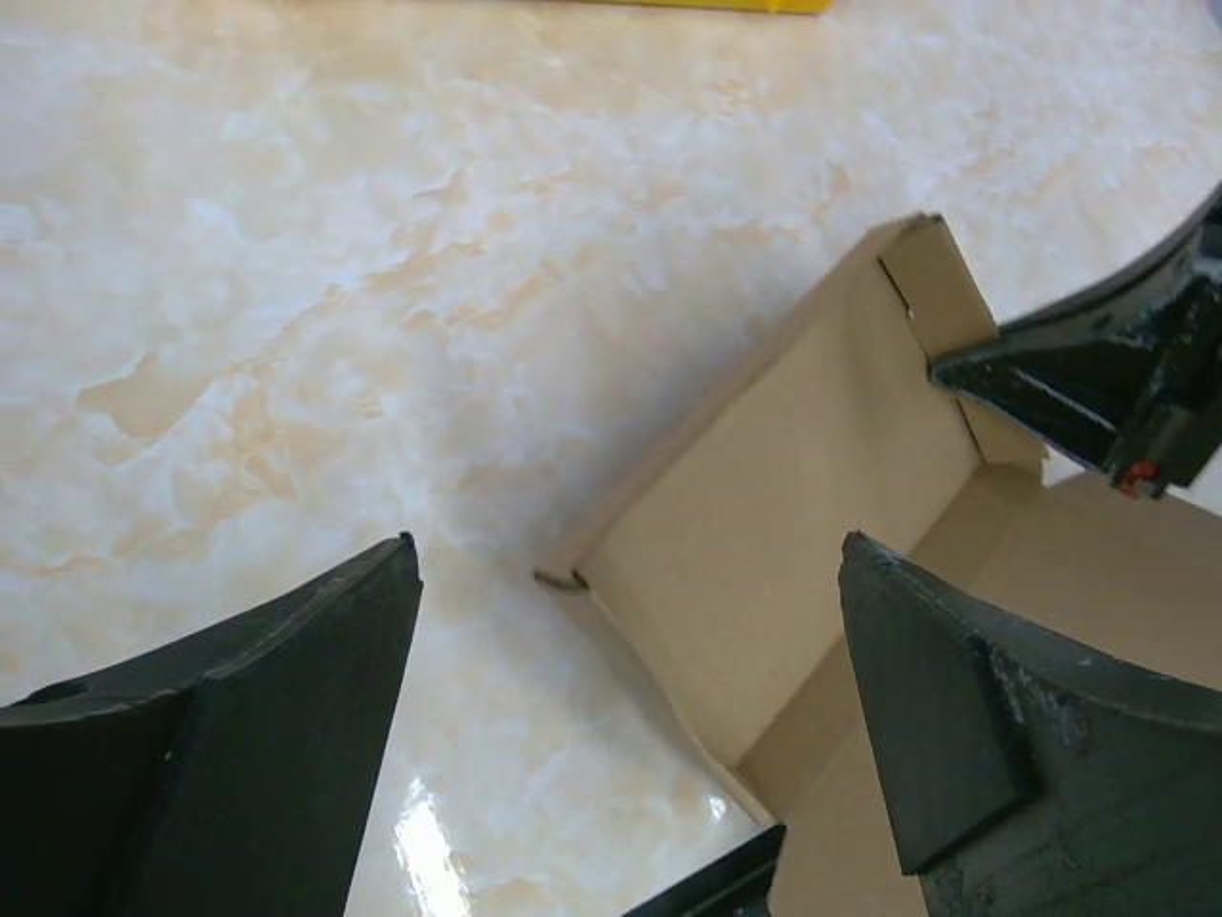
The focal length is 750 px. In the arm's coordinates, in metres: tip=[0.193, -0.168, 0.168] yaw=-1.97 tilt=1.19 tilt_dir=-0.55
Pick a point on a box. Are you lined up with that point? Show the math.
Box: pixel (701, 568)
Going straight down, the gripper lands at: (494, 617)
Gap right in the picture ≈ 0.068 m
Gap up in the picture ≈ 0.016 m
Picture right, in the arm's axes = (cos(yaw), sin(yaw)) = (cos(-1.97), sin(-1.97)) = (-0.389, -0.921)
Picture up, in the arm's axes = (-sin(yaw), cos(yaw)) = (0.921, -0.389)
Move = gap right × picture right + gap up × picture up = 0.068 × (-0.389, -0.921) + 0.016 × (0.921, -0.389) = (-0.012, -0.069) m
Goal = tip + move = (0.193, -0.168) + (-0.012, -0.069) = (0.181, -0.237) m
Distance to move = √((-0.012)² + (-0.069)²) = 0.070 m
Lined up (within 0.02 m)? 0.070 ≥ 0.02, so no
